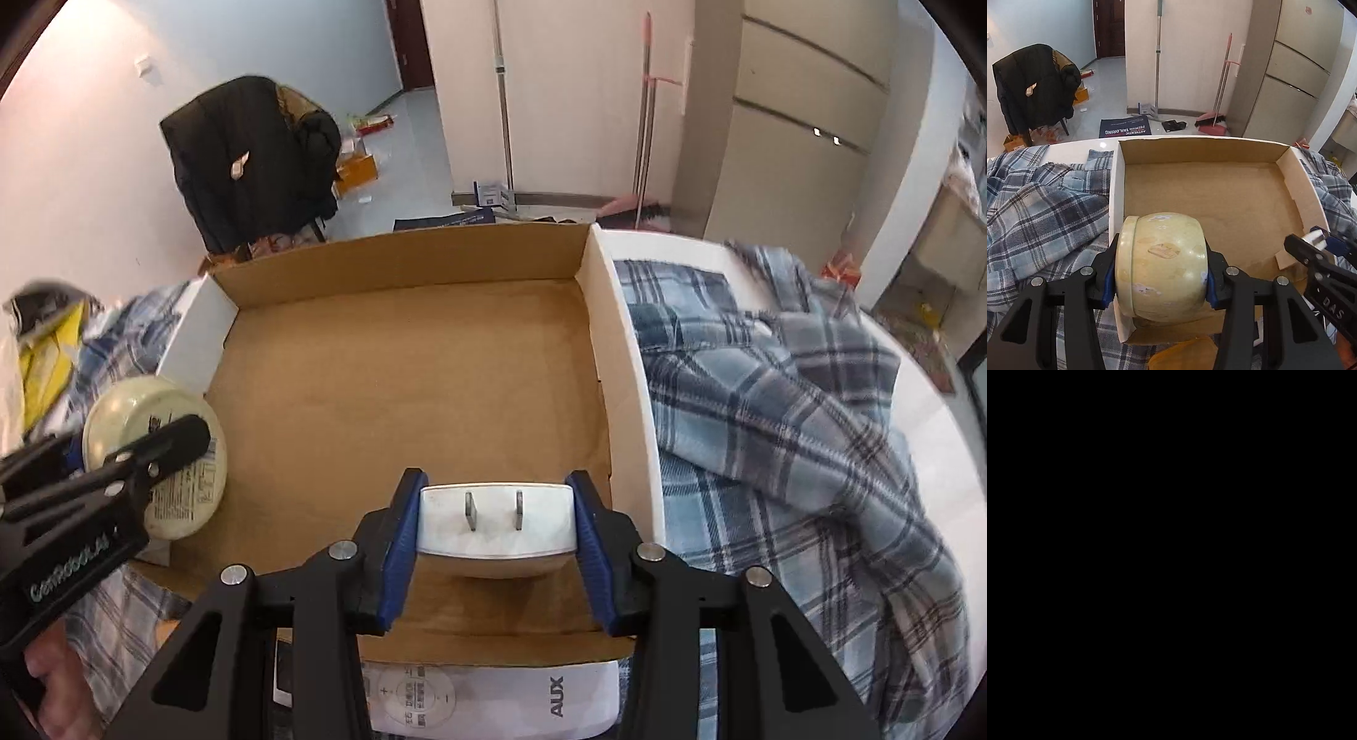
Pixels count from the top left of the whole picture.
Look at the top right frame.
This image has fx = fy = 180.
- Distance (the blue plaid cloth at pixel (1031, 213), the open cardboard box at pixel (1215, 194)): 20.8 centimetres
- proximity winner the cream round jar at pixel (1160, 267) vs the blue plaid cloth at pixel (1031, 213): The cream round jar
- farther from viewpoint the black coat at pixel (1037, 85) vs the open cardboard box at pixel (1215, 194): The black coat
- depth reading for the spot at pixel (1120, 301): 6.9 centimetres
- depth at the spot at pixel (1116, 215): 13.4 centimetres
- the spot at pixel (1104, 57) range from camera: 296.0 centimetres
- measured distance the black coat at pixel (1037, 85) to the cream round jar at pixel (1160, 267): 127.7 centimetres
